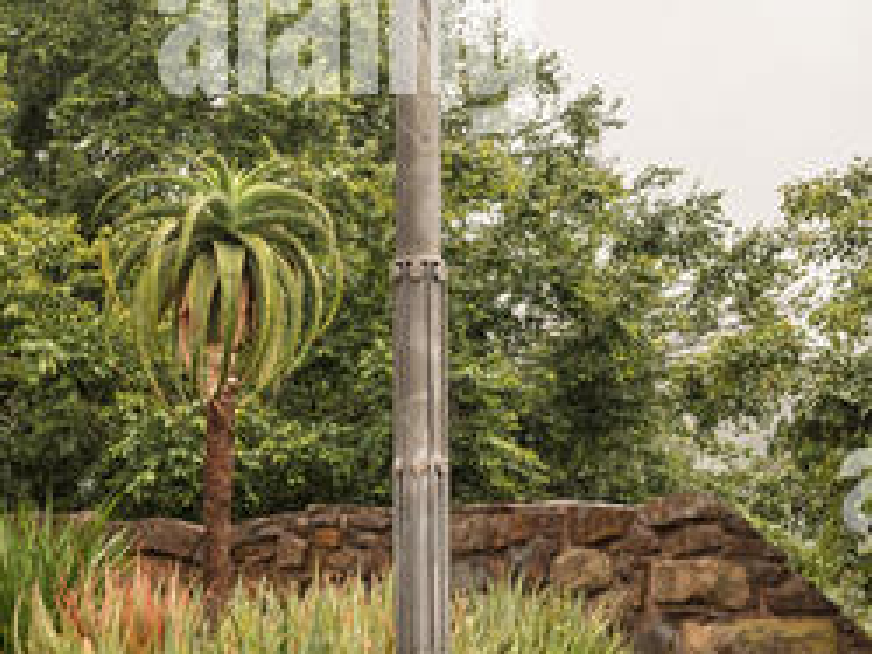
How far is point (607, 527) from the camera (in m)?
11.820
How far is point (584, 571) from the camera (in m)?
11.742
